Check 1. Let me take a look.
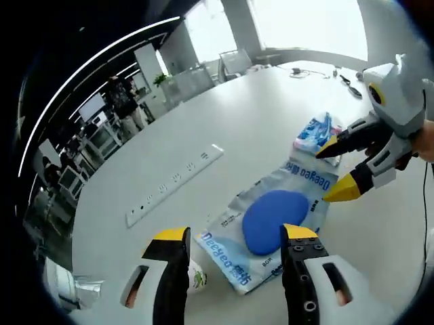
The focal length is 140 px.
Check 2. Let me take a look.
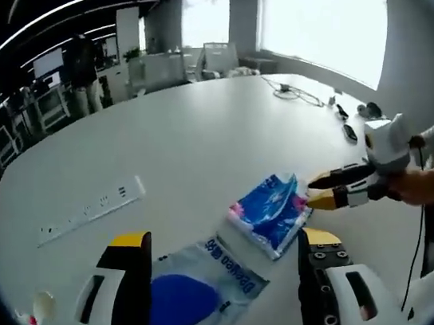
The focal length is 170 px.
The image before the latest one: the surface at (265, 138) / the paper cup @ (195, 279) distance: 30.6cm
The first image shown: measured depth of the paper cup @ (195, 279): 11.7cm
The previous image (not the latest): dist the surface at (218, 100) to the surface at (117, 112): 215.9cm
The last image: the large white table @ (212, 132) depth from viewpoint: 44.7cm
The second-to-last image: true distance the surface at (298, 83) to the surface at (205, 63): 361.5cm
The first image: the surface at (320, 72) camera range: 69.5cm
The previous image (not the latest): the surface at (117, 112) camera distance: 166.8cm
